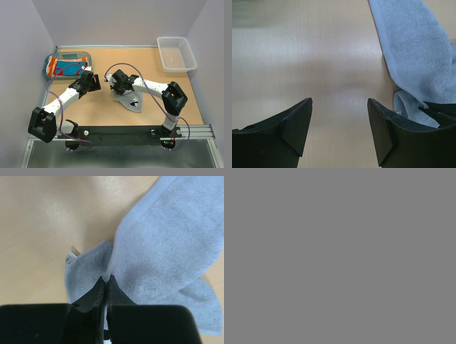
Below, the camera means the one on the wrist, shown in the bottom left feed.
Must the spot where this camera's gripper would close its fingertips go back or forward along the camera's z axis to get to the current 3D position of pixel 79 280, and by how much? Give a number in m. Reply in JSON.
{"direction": "forward", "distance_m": 0.030}

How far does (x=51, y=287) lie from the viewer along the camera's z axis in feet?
0.683

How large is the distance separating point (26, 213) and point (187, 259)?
20.6cm

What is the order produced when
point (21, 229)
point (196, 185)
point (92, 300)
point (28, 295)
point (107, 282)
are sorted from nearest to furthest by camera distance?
point (92, 300) < point (107, 282) < point (196, 185) < point (21, 229) < point (28, 295)

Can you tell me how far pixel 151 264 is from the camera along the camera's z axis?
17.2cm

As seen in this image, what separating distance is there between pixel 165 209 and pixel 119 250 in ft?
0.237

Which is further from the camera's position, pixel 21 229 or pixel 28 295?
pixel 28 295

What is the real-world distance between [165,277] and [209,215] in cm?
8.8

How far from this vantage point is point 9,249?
0.186m

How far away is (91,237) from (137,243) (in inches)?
2.37

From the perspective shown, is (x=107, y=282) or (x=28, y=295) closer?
(x=107, y=282)

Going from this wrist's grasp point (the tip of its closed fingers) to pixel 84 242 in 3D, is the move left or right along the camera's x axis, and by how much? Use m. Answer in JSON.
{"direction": "left", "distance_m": 0.032}

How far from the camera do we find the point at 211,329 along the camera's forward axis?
20.5 cm

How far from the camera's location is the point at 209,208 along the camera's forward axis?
0.517 ft

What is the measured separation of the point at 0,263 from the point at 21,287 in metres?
0.045

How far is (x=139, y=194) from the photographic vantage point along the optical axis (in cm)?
16.5

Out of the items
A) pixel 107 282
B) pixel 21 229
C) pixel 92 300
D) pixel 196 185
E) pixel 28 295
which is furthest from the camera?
pixel 28 295

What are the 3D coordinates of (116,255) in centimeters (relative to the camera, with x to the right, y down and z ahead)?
(0.4, -0.6, 16.7)

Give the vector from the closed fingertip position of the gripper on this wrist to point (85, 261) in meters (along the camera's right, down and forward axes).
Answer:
(-0.028, -0.019, 0.022)

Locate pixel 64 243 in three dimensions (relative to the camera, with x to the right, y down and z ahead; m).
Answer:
(-0.064, -0.024, 0.184)

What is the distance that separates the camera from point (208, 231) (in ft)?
0.522

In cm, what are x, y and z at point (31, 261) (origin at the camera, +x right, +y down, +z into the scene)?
(-11.4, 0.1, 19.3)

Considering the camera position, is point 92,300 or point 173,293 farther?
point 173,293

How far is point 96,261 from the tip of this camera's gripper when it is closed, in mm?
32

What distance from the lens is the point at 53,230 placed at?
0.178 m

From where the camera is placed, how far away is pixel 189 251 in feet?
0.538

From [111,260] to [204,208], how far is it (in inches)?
4.83
